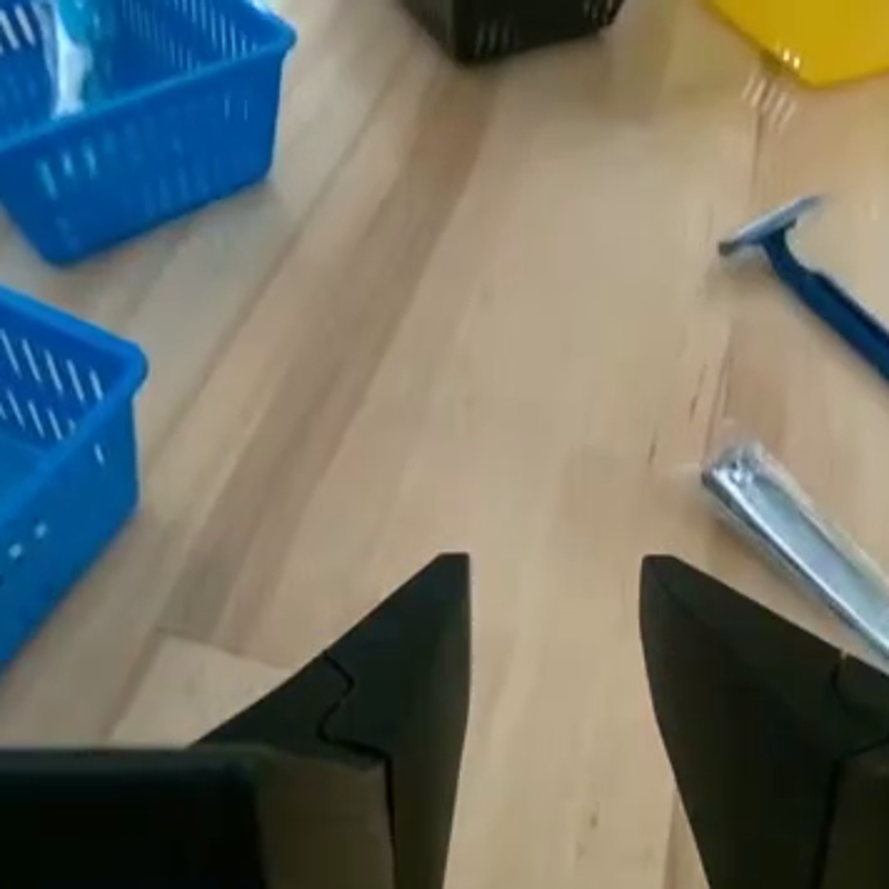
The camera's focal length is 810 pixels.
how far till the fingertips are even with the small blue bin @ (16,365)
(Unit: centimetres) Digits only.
10.8
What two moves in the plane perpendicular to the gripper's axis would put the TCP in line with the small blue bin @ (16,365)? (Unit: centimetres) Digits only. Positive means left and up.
+13.3, +0.6
